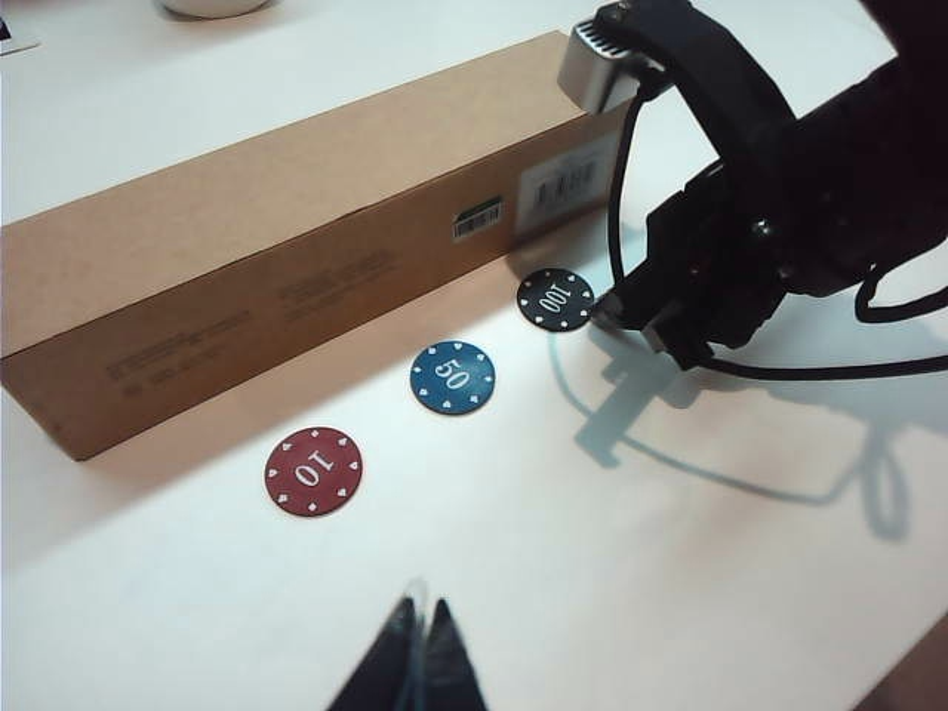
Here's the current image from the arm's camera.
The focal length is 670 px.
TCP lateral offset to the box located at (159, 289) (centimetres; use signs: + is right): -10.8
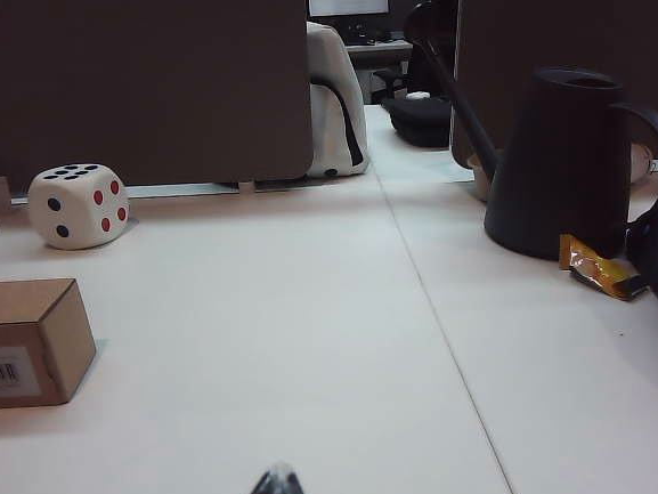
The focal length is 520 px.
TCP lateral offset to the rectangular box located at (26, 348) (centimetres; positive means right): -19.3
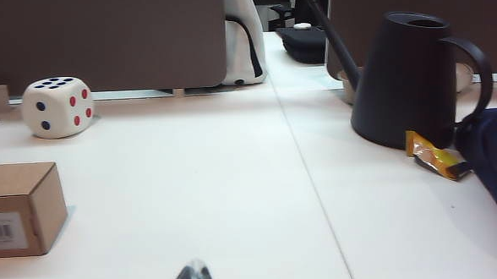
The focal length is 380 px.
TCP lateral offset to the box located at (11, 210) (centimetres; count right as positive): -19.4
